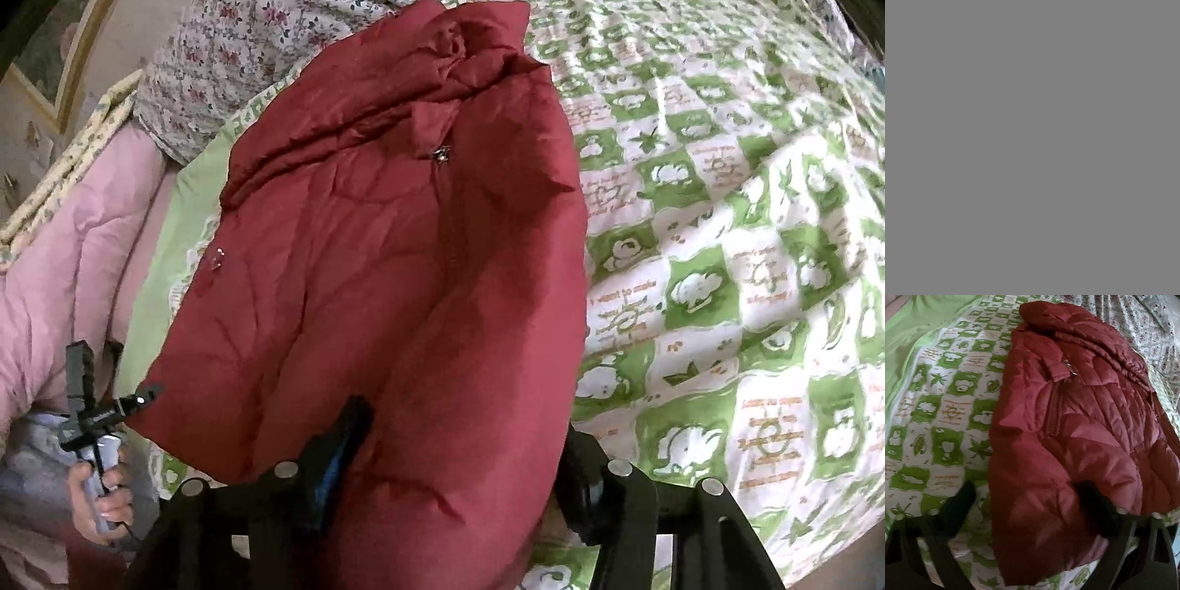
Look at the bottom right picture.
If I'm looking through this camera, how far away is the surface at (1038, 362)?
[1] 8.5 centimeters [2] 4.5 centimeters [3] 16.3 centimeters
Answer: 3
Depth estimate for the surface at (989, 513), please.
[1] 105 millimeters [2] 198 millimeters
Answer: 1
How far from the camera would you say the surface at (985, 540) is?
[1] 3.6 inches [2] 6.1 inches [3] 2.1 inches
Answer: 1
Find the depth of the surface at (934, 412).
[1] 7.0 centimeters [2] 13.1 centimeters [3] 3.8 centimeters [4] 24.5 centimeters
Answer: 2
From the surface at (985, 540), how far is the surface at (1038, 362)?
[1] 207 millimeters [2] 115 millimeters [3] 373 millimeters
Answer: 1
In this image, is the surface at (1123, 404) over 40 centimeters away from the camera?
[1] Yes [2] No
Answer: 2
